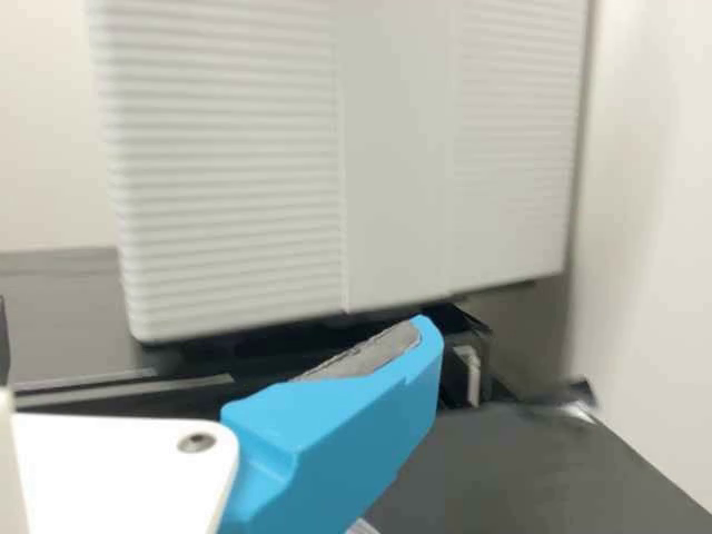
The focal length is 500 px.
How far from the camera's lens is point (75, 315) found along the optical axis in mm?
497

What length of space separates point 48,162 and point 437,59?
893 millimetres

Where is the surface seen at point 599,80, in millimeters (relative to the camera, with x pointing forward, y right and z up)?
(375, 181, 138)

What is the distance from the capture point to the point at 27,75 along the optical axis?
90.5 cm

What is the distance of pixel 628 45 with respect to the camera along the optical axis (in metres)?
0.35

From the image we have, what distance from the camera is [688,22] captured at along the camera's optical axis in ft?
1.02

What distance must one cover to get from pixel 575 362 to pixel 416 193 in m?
0.23

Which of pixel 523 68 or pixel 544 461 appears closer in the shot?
pixel 544 461

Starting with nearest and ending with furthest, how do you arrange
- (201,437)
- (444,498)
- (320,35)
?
(201,437) < (444,498) < (320,35)

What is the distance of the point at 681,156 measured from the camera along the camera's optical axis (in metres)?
0.32

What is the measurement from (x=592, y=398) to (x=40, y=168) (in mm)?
1018

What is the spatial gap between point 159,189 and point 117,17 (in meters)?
0.08

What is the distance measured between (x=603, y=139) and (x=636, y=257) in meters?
0.09

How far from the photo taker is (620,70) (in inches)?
14.09

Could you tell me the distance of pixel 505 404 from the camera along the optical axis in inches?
10.89

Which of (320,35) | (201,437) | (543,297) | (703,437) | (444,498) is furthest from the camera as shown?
(543,297)

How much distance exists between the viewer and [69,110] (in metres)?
0.94

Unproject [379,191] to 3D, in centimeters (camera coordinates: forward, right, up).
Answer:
(31.7, 1.6, 4.7)

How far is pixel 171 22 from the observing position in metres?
0.25

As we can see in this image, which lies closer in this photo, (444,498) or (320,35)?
(444,498)

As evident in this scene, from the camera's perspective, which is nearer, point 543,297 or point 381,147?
point 381,147

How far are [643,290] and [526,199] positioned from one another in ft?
0.34

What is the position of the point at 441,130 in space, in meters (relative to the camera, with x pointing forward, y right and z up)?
(0.325, 0.056, 0.088)
